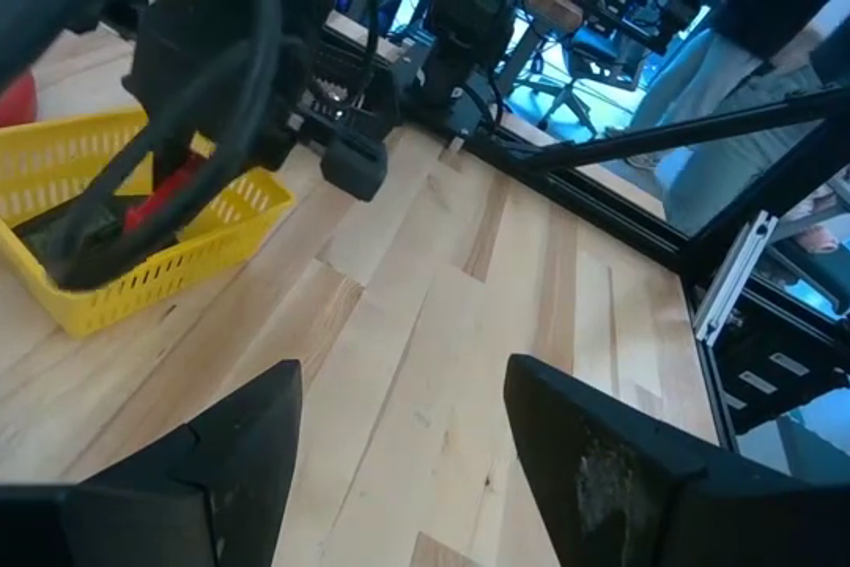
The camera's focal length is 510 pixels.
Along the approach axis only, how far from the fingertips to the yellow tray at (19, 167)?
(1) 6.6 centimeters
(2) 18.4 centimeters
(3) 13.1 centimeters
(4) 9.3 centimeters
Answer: 2
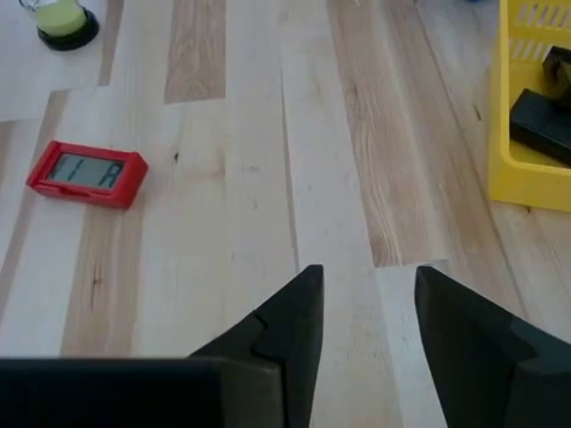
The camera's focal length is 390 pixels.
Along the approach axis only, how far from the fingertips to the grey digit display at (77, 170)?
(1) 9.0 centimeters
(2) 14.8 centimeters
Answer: 2
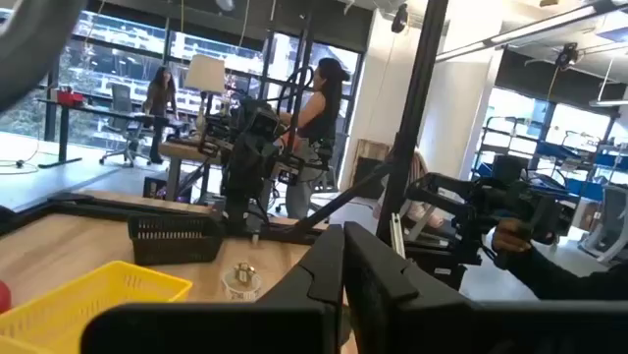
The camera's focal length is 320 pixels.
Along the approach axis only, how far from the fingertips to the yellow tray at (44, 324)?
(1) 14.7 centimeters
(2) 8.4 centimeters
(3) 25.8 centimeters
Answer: 1
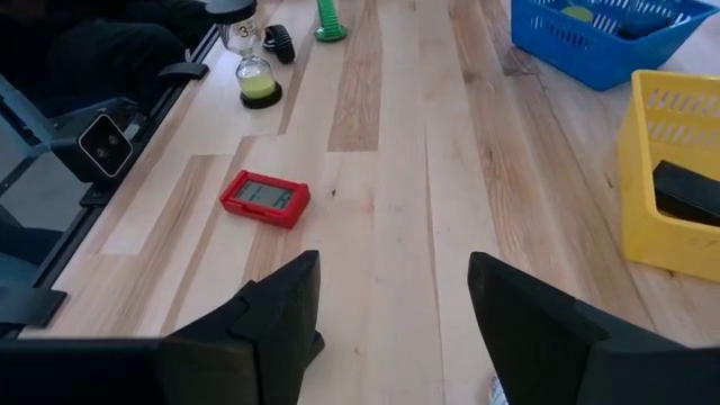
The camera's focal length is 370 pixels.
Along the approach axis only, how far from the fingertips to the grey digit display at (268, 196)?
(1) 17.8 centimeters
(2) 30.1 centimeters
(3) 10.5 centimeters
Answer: 1
